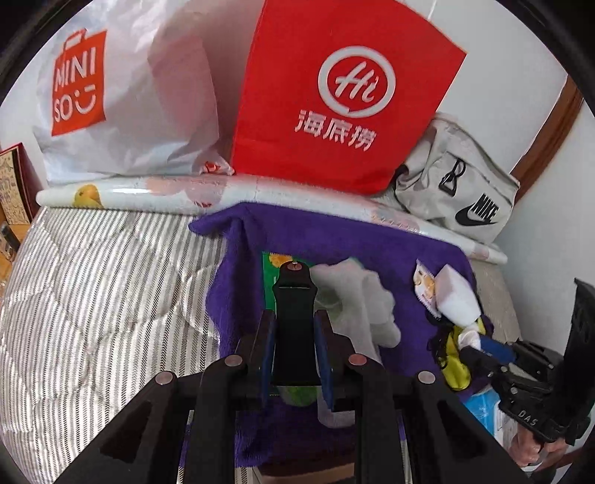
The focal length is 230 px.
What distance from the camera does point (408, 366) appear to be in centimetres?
19.3

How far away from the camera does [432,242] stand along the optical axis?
0.27 meters

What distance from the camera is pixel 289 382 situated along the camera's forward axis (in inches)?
4.28

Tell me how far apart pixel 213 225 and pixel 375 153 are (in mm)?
215

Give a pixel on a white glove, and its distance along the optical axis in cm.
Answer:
(357,298), 12.5 cm

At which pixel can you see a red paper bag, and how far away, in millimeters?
(335,93), 190 millimeters

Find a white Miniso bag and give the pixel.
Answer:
[123, 93]

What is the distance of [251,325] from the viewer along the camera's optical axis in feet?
0.54

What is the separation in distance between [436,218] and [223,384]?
0.37 m

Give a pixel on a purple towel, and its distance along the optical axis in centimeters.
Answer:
[372, 238], 24.5 centimeters

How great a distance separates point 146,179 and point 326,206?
0.19 metres

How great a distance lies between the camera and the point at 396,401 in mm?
64

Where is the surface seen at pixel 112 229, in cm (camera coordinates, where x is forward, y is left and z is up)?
(18.3, 19.0, 3.0)

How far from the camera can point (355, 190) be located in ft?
1.01

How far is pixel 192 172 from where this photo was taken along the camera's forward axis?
21.8 cm

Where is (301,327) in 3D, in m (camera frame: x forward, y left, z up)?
(0.126, -0.004, -0.039)

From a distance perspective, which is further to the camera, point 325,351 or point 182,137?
point 182,137

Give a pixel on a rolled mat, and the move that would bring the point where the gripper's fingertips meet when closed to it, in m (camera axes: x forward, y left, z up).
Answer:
(223, 190), offset (0.075, 0.067, 0.100)

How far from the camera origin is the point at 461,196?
285 millimetres

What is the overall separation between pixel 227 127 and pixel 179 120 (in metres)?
0.09

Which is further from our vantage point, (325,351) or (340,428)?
(340,428)

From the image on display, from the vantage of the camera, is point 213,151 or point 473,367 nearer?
point 473,367
